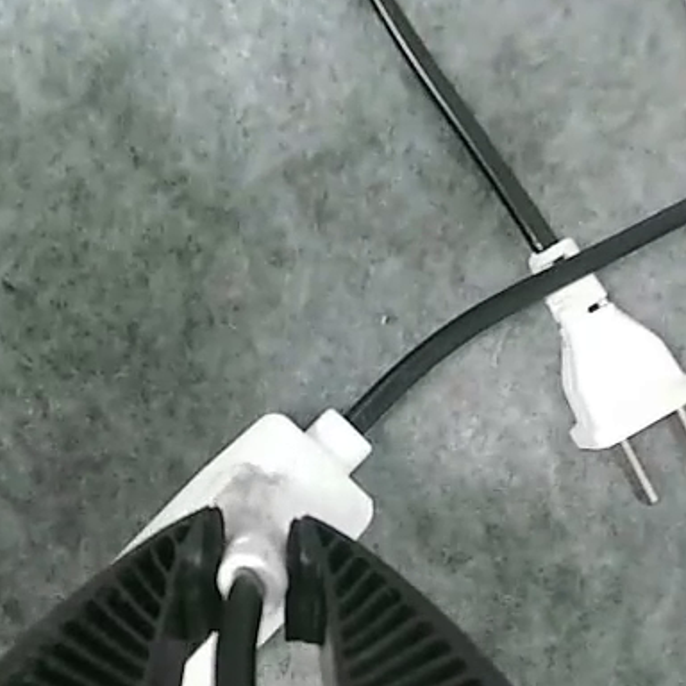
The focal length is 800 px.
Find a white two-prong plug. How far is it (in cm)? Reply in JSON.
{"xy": [624, 383], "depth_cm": 14.9}
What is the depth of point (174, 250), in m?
0.158
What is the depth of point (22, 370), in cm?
15.7
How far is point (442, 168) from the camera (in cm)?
15.9
